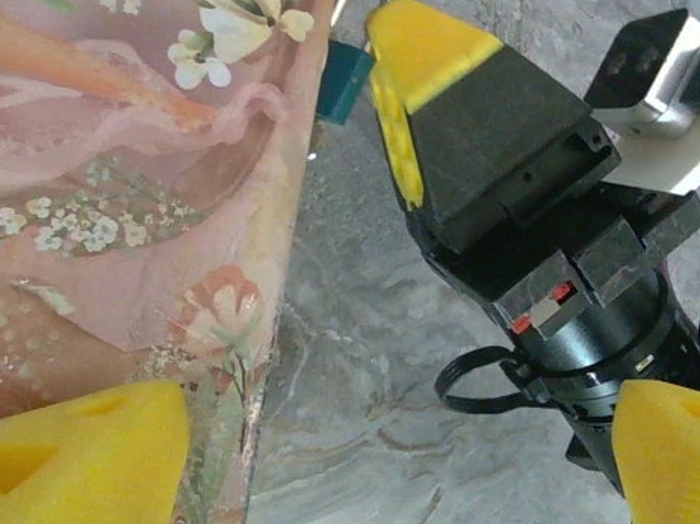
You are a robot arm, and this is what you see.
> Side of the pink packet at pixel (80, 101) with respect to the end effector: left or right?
left
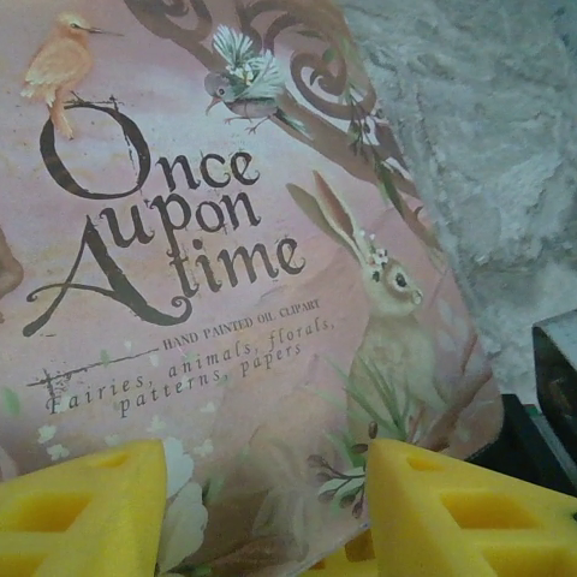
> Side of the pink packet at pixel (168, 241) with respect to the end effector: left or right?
left
